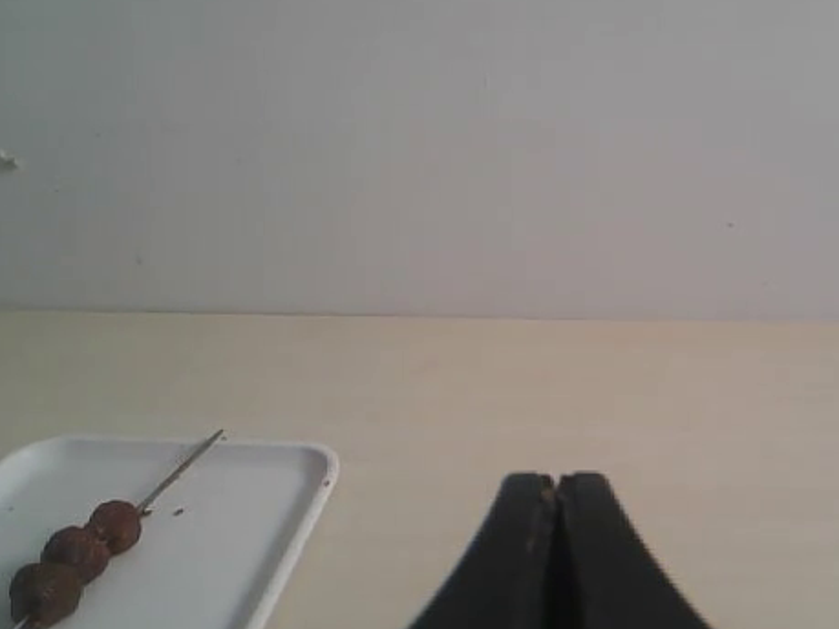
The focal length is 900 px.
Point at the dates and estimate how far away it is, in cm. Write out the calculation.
Location: (75, 556)
Edge pixels: (51, 536), (105, 564)
Apparent span = sqrt((105 - 51)**2 + (564 - 536)**2) = 61 px
Real span ~ 2.9 cm
Depth = focal length * real span / apparent span = 900 * 2.9 / 61 = 42.8 cm
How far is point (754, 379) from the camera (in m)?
0.596
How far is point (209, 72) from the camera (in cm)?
63.2
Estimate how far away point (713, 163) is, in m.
0.631
